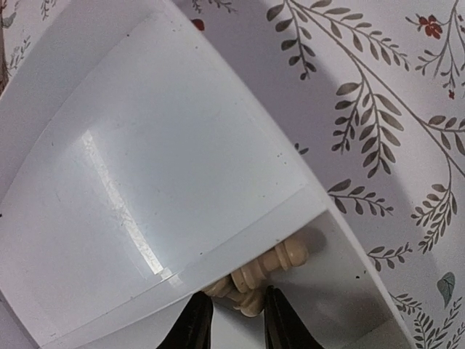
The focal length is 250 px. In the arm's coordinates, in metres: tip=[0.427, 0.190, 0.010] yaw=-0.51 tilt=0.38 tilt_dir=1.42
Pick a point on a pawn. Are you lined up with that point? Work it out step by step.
Pawn: pixel (289, 254)
Going straight down, the gripper lands at: (237, 299)
Offset right in the picture ≈ 0.020 m
Offset up in the picture ≈ 0.022 m
Picture right, in the arm's axes = (cos(yaw), sin(yaw)) = (cos(-0.51), sin(-0.51)) = (0.873, -0.488)
Picture up, in the arm's axes = (-sin(yaw), cos(yaw)) = (0.488, 0.873)
Move = offset right · picture right + offset up · picture up = 0.020 · (0.873, -0.488) + 0.022 · (0.488, 0.873) = (0.028, 0.009) m
Target = tip + move = (0.427, 0.190) + (0.028, 0.009) = (0.455, 0.199) m
Length of the move = √(0.028² + 0.009²) = 0.029 m
Lined up (within 0.02 m)? 0.029 ≥ 0.02, so no
